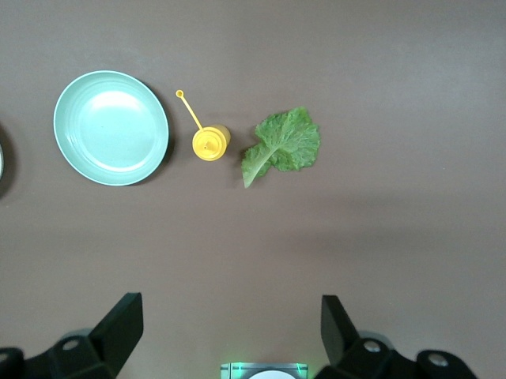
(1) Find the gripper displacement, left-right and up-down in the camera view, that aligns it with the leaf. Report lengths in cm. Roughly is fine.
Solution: right 8 cm and up 10 cm
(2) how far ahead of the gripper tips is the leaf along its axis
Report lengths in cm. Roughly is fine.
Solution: about 40 cm
